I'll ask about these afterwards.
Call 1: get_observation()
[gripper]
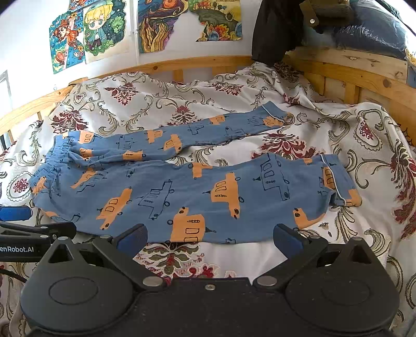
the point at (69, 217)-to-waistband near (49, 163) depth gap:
86 mm
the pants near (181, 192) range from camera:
303 mm
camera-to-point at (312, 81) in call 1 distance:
652 mm
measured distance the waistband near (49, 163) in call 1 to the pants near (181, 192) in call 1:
344 mm
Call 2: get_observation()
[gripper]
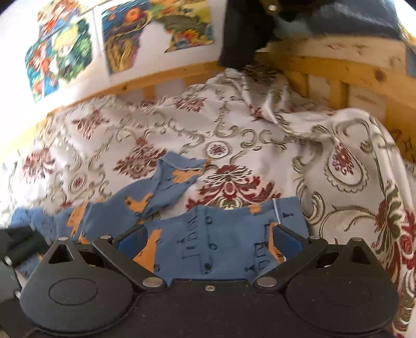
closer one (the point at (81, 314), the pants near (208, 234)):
the point at (81, 314)
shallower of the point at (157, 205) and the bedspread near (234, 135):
the point at (157, 205)
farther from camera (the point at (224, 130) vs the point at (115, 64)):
the point at (115, 64)
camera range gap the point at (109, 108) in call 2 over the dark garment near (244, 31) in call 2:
189 mm
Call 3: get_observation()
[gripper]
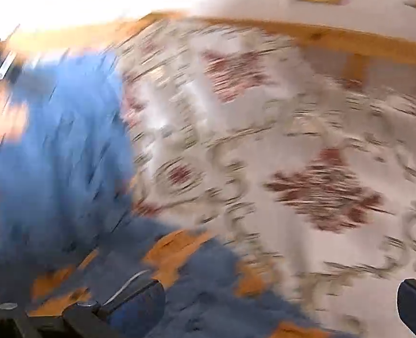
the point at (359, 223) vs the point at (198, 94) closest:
the point at (359, 223)
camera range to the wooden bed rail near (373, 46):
750 mm
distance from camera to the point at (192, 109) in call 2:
550 mm
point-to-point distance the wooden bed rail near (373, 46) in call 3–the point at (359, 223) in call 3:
549 mm
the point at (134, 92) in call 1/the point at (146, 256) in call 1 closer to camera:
the point at (146, 256) in call 1
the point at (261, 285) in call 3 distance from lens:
268 mm
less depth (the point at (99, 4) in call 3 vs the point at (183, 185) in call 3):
the point at (183, 185) in call 3
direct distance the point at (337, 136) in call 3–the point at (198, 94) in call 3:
250 mm
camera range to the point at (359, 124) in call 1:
281 mm
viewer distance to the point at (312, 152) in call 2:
269 mm
